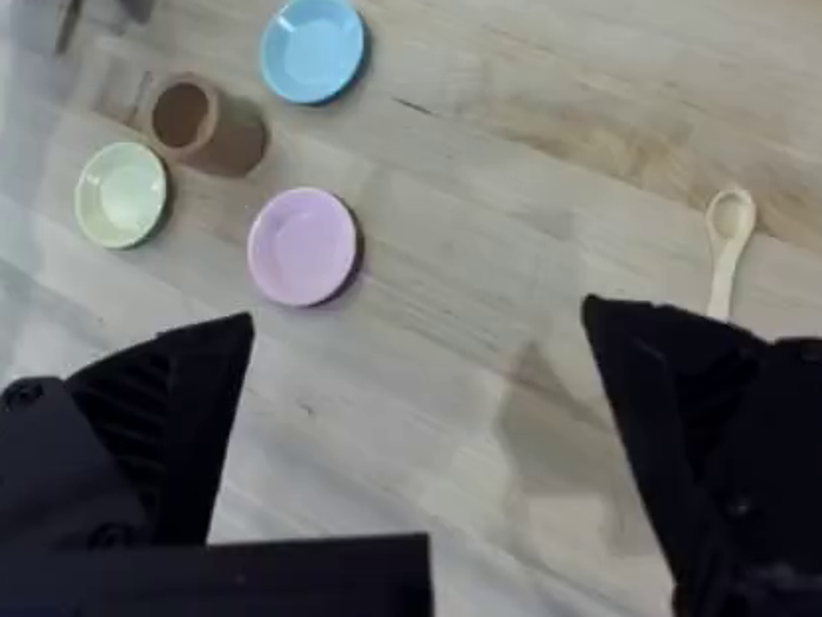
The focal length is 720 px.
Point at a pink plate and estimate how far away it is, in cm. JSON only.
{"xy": [299, 244], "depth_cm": 48.3}
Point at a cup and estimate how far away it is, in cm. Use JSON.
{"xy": [200, 119], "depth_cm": 49.0}
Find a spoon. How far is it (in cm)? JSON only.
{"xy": [726, 244], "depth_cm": 40.2}
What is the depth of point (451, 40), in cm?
47.6
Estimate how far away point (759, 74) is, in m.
0.41
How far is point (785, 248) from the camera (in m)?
0.40
